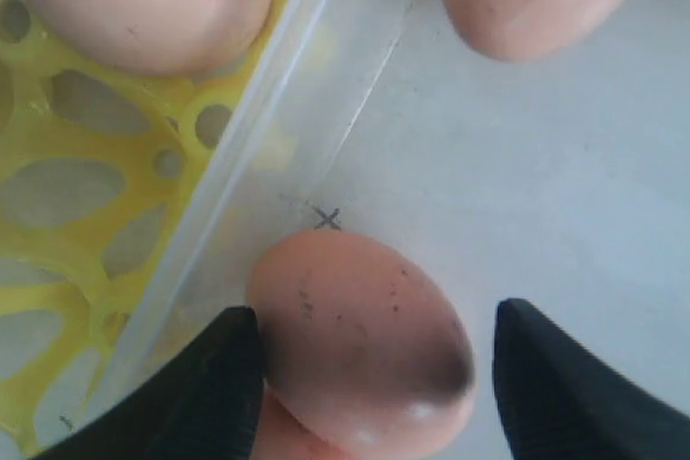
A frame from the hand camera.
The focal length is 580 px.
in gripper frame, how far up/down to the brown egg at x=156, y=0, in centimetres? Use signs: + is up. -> 7
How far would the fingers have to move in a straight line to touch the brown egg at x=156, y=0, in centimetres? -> 8
